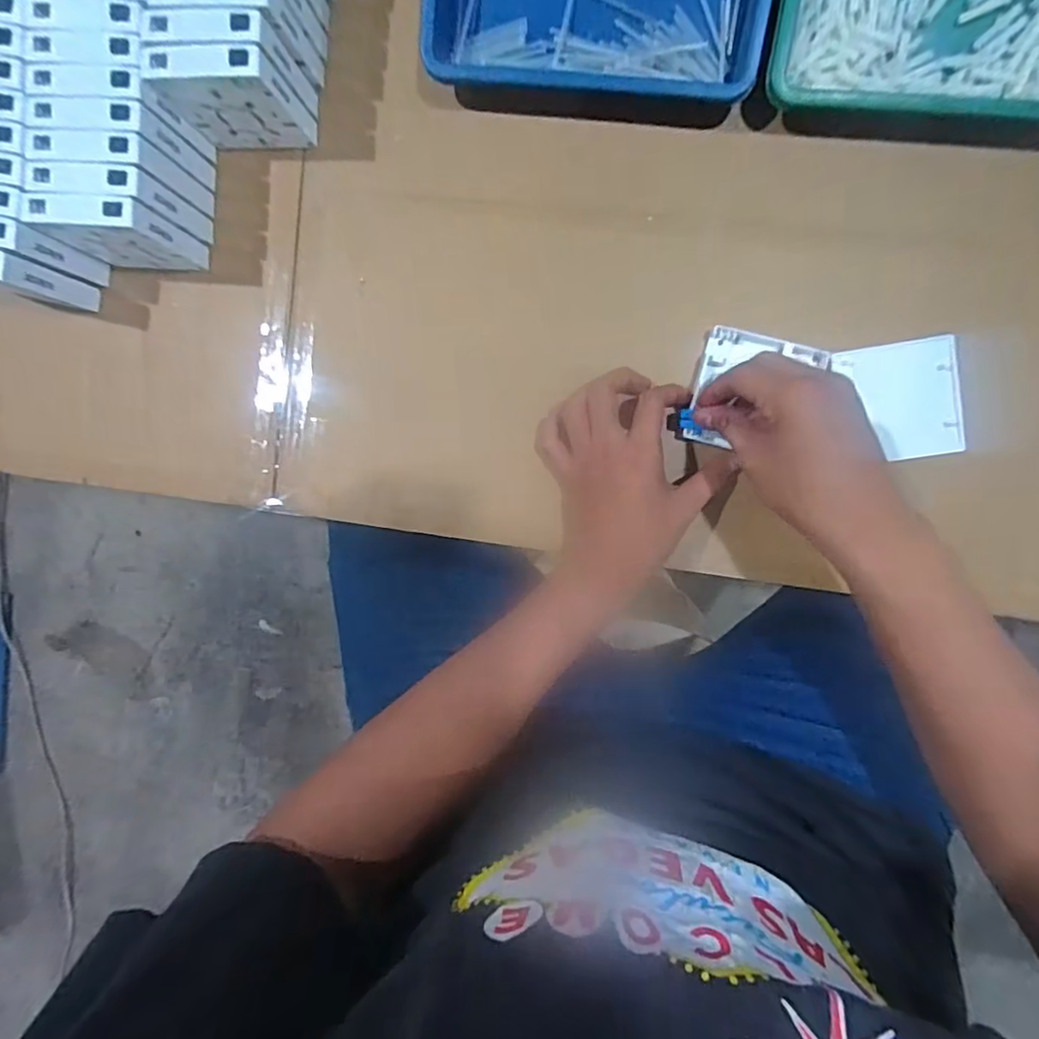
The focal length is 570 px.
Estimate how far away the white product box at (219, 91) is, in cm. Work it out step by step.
Opposite edges: (144, 50), (316, 143)
True size ≈ 14.6 cm
Size in pixels = √((316 - 144)² + (143 - 50)²) = 196 px
Distance = focal length × true size / size in pixels = 570 × 14.6 / 196 = 42.5 cm
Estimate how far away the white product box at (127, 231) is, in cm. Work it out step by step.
Opposite edges: (26, 223), (200, 241)
True size ≈ 13.7 cm
Size in pixels = √((200 - 26)² + (241 - 223)²) = 175 px
Distance = focal length × true size / size in pixels = 570 × 13.7 / 175 = 44.6 cm
